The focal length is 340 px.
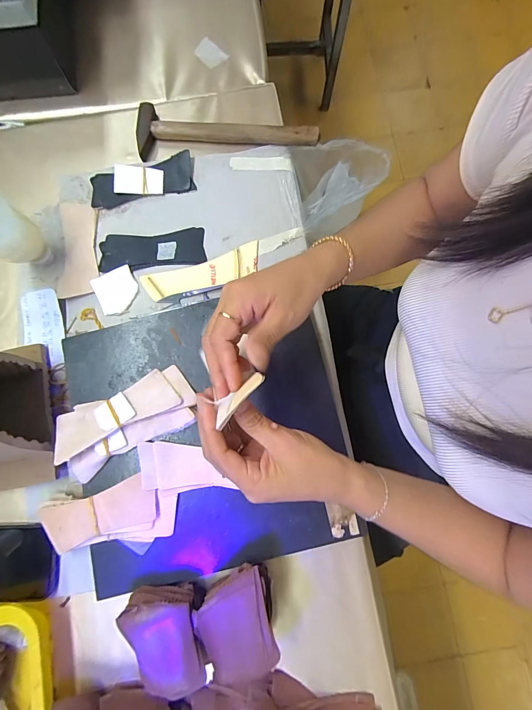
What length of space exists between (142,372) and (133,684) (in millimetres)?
340

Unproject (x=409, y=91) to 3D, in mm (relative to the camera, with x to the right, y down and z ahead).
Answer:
(576, -1054, 1344)

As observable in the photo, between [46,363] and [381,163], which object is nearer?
[46,363]

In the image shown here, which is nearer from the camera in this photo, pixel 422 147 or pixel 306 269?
pixel 306 269

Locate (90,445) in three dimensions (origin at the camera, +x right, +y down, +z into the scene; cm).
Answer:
(-19.3, 9.9, 37.0)

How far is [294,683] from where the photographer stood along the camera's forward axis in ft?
1.224

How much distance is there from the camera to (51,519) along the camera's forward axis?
1.230ft

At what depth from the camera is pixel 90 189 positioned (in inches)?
18.21

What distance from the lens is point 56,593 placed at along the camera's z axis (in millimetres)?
383

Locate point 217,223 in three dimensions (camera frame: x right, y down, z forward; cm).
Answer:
(-6.6, -17.9, 45.5)

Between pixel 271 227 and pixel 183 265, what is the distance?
0.428ft

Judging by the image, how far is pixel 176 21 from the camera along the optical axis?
52.9 centimetres

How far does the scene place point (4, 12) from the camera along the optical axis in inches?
15.32

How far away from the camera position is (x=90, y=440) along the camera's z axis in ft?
1.214

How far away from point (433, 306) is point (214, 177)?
0.357 metres

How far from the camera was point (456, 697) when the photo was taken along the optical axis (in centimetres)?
101.5

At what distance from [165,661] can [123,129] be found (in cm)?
64.8

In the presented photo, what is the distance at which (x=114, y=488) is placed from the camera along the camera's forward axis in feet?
1.211

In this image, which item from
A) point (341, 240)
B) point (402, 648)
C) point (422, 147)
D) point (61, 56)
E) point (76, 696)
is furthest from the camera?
point (422, 147)

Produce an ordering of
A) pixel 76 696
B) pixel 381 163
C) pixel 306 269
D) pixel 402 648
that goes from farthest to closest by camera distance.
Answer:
pixel 402 648, pixel 381 163, pixel 76 696, pixel 306 269

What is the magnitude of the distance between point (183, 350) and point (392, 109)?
145.9 centimetres

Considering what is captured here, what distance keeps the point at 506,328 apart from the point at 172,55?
0.599 m

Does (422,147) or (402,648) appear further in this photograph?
(422,147)
